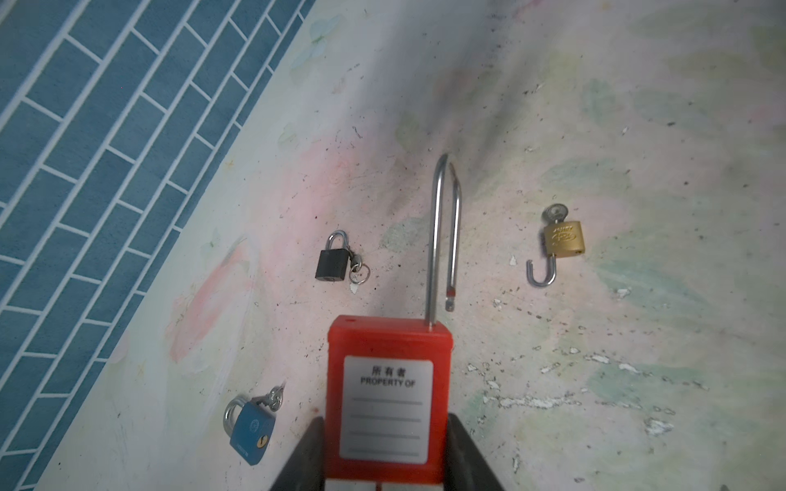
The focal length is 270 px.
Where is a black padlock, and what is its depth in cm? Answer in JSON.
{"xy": [334, 258], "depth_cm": 27.0}
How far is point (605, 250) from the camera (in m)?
0.175
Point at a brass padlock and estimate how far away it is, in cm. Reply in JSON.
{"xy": [563, 236], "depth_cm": 18.1}
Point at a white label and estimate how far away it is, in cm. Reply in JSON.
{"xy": [386, 406], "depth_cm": 8.2}
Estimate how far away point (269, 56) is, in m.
0.538
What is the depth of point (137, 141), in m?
0.434
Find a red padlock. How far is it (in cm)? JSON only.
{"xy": [389, 356], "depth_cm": 8.2}
